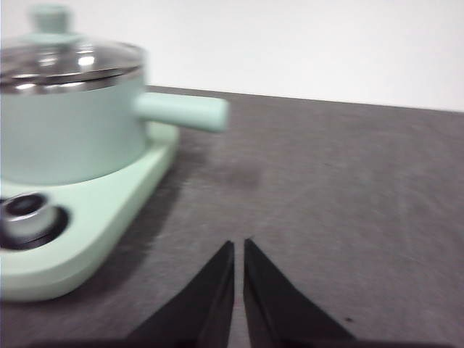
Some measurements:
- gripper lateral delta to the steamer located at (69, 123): left: 0.134 m
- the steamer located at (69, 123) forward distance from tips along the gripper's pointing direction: 0.155 m
